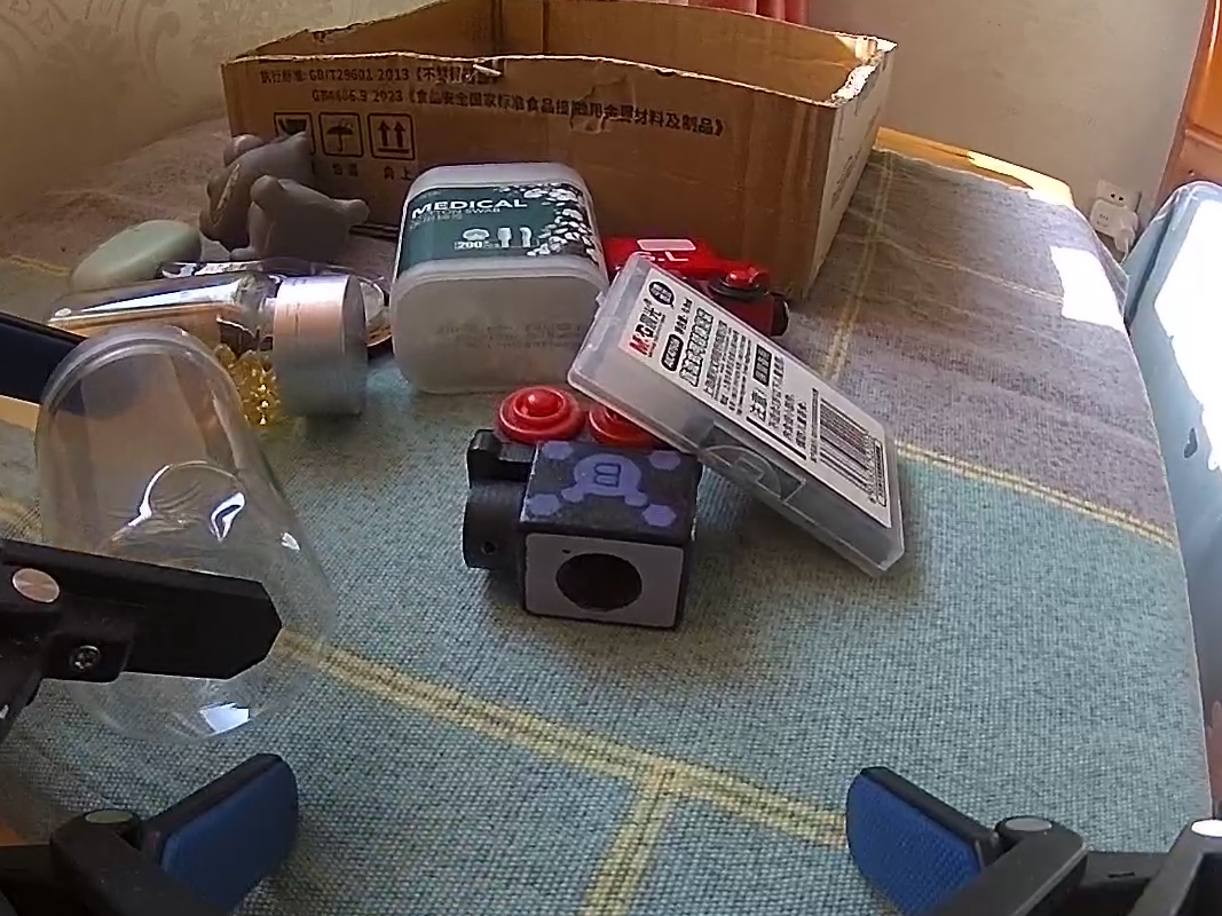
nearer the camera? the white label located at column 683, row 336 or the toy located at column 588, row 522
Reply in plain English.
Between the toy located at column 588, row 522 and the white label located at column 683, row 336, the nearer to the camera turns out to be the toy.
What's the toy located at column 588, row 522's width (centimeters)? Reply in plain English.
From the image, the width of the toy located at column 588, row 522 is estimated at 5 cm.
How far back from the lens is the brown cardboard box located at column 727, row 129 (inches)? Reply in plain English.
Measured from the camera, the brown cardboard box located at column 727, row 129 is 10 in away.
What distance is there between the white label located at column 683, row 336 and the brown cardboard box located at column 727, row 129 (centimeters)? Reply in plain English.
The Euclidean distance from the white label located at column 683, row 336 to the brown cardboard box located at column 727, row 129 measures 11 cm.
